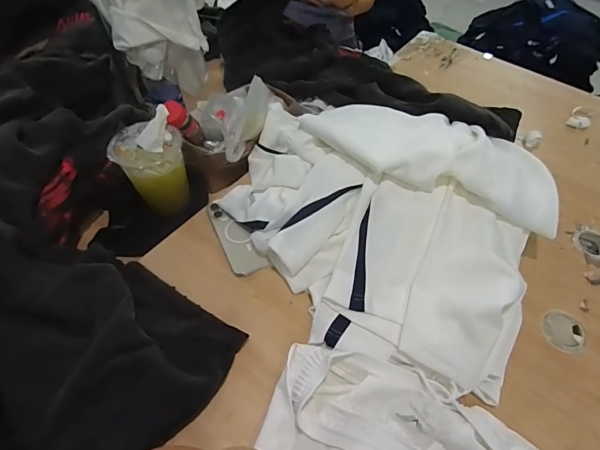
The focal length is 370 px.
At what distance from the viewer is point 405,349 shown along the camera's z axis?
476 millimetres

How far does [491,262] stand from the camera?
19.81 inches

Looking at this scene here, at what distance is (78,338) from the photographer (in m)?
0.479

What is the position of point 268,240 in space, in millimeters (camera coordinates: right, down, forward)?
(-47, 24, 571)

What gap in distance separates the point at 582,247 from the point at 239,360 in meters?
0.615

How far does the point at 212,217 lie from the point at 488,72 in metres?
0.825

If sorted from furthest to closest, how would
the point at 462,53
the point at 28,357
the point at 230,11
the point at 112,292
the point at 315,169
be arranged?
the point at 462,53 → the point at 230,11 → the point at 315,169 → the point at 112,292 → the point at 28,357

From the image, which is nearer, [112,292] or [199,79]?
[112,292]

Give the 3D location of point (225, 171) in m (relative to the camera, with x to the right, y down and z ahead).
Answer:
(-0.144, -0.105, 0.731)

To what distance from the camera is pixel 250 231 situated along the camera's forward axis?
63.0 cm

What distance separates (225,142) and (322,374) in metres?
0.452

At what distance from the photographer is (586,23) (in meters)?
1.636

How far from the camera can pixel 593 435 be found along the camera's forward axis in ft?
1.456

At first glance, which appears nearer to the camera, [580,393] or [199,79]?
[580,393]

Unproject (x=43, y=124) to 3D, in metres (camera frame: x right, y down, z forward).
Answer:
(-0.432, -0.170, 0.653)

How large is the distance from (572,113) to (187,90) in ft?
3.004

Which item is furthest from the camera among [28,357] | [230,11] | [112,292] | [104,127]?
[230,11]

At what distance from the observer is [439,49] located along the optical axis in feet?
3.254

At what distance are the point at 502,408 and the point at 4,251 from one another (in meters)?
0.695

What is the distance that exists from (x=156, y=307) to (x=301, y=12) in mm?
928

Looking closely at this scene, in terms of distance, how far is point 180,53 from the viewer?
0.839m

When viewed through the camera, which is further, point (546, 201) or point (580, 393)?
point (546, 201)

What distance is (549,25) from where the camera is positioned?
5.179 ft
